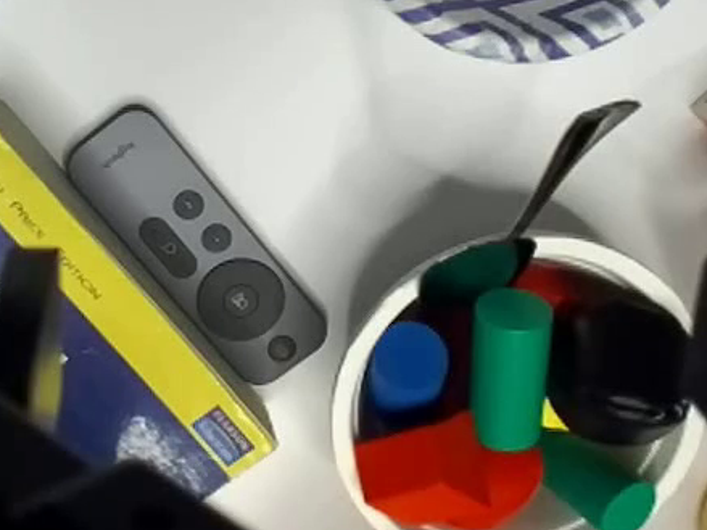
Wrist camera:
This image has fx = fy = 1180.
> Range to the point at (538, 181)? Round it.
It's about 53 cm away.
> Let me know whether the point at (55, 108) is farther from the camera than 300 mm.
Yes
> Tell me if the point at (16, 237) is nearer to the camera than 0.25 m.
No
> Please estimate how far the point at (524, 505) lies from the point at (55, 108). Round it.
Looks like 26 cm.
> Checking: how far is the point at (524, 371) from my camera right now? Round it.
The point at (524, 371) sits about 48 cm away.
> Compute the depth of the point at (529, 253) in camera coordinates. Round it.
Its depth is about 48 cm.
